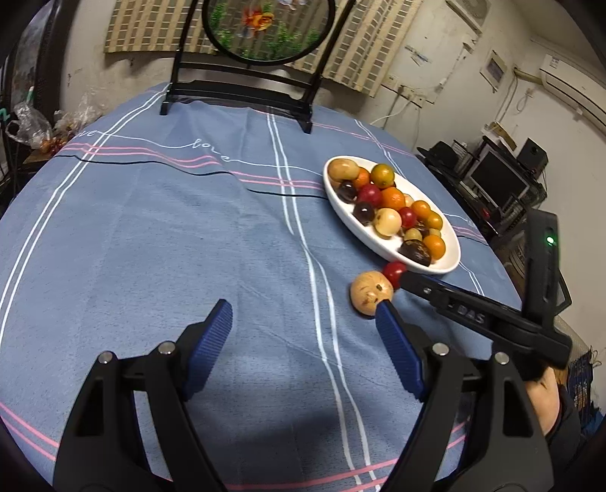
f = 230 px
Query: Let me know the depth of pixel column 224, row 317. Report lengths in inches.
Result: 4.1 in.
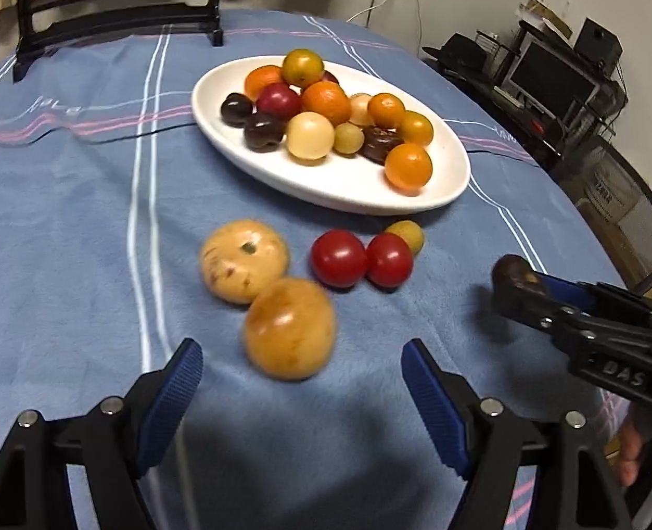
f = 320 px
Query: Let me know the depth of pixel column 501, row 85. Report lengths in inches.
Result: 50.7 in.
